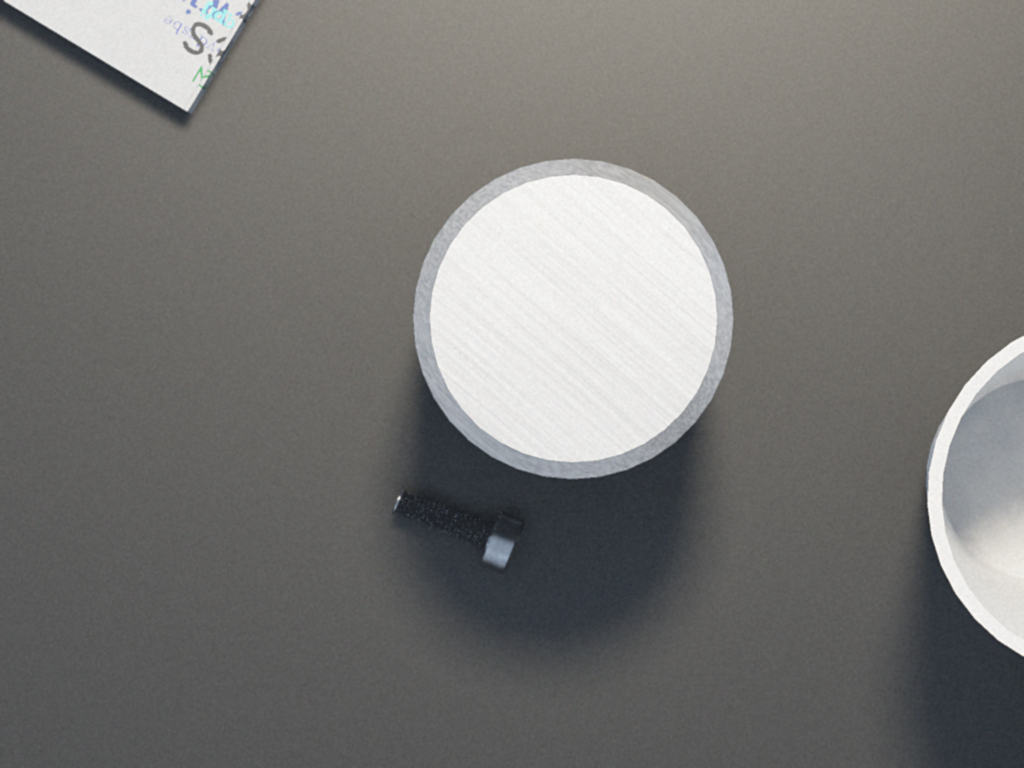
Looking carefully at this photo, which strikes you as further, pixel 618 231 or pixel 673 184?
pixel 673 184

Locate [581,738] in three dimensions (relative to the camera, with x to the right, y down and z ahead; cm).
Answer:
(1.8, 9.3, 94.3)

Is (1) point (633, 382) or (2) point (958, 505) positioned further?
(2) point (958, 505)

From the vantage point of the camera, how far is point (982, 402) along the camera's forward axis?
3.077 feet

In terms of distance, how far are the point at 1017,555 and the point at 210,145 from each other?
235 mm

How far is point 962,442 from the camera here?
93.8 centimetres

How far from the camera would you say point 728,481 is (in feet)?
3.091

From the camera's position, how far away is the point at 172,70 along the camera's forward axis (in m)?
0.929

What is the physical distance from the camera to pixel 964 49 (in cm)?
94.1

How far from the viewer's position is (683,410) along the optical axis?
2.729 ft

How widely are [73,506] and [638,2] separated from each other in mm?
197

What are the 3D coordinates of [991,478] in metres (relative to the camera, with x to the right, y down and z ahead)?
(0.125, 0.025, 0.938)

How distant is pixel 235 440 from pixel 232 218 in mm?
58

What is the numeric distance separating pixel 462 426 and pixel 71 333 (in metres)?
0.151

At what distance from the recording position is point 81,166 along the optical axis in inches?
37.07

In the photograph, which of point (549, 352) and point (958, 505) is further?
point (958, 505)

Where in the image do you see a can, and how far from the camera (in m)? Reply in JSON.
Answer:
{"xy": [573, 318], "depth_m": 0.832}

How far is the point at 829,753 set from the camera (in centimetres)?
94.3
